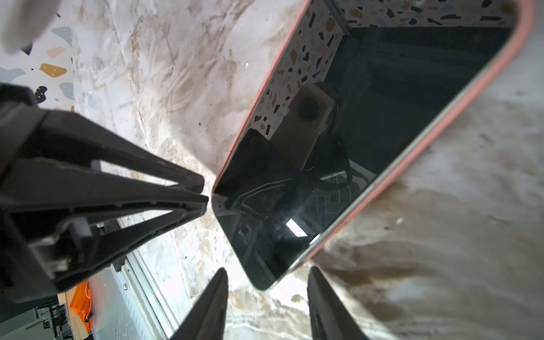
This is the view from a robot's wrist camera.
The gripper is lined up with the pink-cased phone located at (335, 227) once it moves 3.2 cm right and 2.5 cm up.
